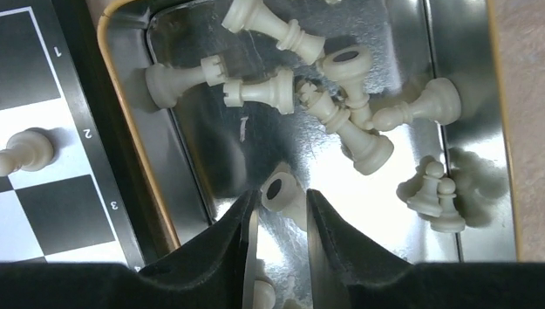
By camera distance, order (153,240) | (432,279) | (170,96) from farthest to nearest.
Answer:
(153,240) > (170,96) > (432,279)

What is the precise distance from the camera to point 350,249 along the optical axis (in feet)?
0.283

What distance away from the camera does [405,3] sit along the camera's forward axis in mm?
154

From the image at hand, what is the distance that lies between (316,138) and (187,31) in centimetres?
7.0

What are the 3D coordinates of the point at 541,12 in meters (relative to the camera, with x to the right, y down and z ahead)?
(0.117, -0.062, 0.160)

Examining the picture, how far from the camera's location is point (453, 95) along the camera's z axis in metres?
0.149

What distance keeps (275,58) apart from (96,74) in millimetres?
70

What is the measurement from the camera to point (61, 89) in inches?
5.70

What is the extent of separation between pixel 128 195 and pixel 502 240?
153 millimetres

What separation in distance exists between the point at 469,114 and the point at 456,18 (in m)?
0.037

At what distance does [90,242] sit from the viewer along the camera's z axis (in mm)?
164

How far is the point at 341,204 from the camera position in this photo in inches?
7.08

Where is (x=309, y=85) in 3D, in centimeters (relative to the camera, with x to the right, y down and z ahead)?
(1.5, -2.8, 15.6)

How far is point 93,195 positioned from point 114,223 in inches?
0.58

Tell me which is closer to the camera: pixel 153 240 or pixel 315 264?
pixel 315 264

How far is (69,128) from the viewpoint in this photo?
14.9 centimetres

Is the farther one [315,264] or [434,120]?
[434,120]

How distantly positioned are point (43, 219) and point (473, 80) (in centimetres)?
17.8

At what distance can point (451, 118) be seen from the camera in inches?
5.98

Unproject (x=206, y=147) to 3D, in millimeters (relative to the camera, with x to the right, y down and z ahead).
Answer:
(-29, -3, 168)

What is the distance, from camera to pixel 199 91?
16.1 cm

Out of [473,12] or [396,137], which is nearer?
[473,12]

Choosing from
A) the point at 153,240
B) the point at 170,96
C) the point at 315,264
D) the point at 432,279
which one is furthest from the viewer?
the point at 153,240
